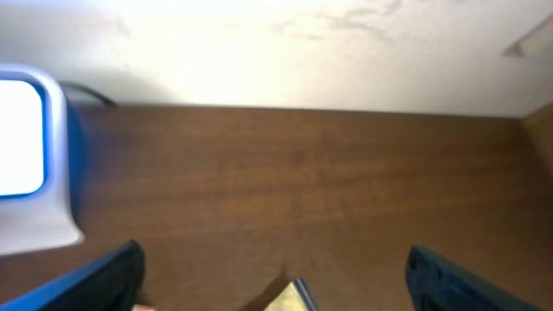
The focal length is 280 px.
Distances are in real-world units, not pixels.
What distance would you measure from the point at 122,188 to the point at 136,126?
2.81 inches

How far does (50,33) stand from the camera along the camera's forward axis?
0.214m

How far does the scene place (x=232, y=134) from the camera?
13.03 inches

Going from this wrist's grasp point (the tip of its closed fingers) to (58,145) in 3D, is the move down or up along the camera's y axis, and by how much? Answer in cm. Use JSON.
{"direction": "up", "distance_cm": 4.1}

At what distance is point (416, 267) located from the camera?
0.088 m

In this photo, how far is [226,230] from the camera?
28.0 centimetres

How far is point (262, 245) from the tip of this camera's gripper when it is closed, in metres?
0.196

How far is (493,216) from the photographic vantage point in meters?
0.377

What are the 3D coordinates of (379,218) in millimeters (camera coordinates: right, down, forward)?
(125, 76, 330)

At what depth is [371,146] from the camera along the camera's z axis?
0.377 m

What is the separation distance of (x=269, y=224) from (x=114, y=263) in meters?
0.223

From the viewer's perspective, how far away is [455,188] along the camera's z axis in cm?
38.2

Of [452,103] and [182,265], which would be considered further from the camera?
[452,103]

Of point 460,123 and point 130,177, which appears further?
point 460,123

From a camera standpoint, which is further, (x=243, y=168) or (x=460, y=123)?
(x=460, y=123)

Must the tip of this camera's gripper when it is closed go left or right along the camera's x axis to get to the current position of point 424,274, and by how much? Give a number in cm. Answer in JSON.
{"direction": "right", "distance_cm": 4.5}

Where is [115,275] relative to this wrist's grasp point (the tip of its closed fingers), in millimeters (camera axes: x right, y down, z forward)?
(-45, -1, -16)

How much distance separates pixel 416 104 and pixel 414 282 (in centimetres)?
36.6

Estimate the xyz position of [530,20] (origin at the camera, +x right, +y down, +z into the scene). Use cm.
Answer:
(25.5, -13.4, 27.8)

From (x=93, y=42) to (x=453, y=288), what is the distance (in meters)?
0.279

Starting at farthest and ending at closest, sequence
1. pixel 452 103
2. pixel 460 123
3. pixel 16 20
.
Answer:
pixel 460 123 → pixel 452 103 → pixel 16 20

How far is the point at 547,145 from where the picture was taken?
47.1 centimetres

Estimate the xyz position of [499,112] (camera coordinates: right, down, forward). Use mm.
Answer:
(374, -69, 460)

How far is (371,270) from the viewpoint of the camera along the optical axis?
0.982 ft

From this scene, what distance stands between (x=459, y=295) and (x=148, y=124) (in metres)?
0.310

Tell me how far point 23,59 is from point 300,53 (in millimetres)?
240

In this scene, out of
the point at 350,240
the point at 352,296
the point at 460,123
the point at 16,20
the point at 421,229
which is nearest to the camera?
the point at 16,20
